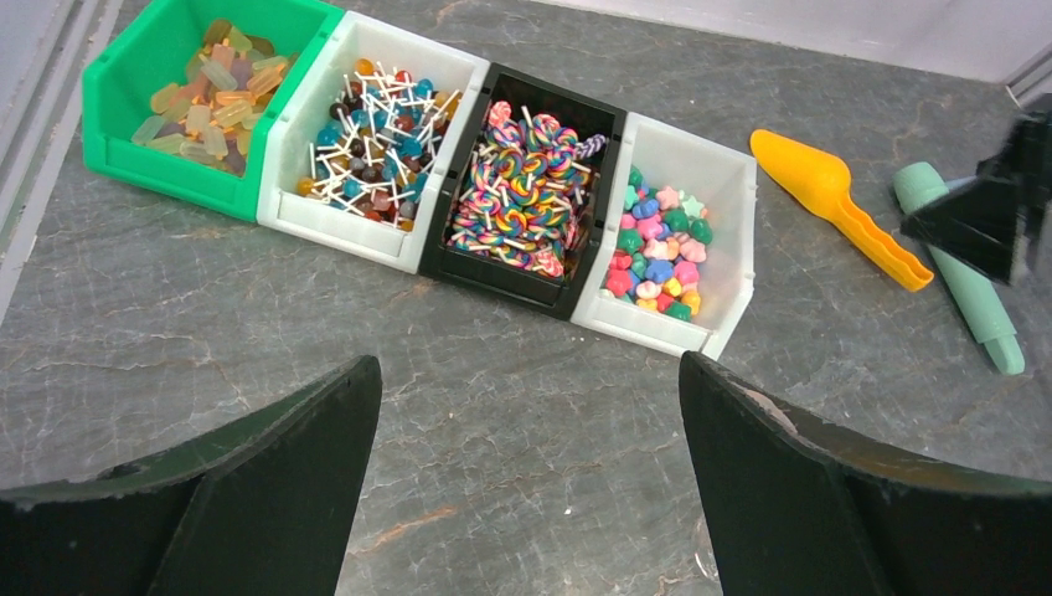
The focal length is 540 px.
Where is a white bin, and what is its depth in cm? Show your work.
Pixel: (681, 160)
Edge pixels: (605, 220), (752, 261)
Span in pixels = sqrt((752 - 605)^2 + (261 - 220)^2) = 153 px
Real span: about 12.0 cm
Distance = focal length * real span / span in pixels = 540 * 12.0 / 153 = 42.4 cm
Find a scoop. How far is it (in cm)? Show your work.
Pixel: (809, 173)
Edge pixels: (758, 129), (933, 275)
Span in pixels = sqrt((933 - 758)^2 + (275 - 129)^2) = 228 px
Real span: about 22.8 cm
Distance = focal length * real span / span in pixels = 540 * 22.8 / 228 = 54.0 cm
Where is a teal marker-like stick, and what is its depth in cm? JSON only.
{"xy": [918, 180], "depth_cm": 57.1}
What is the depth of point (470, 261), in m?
0.396
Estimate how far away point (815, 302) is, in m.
0.510
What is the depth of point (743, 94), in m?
0.621
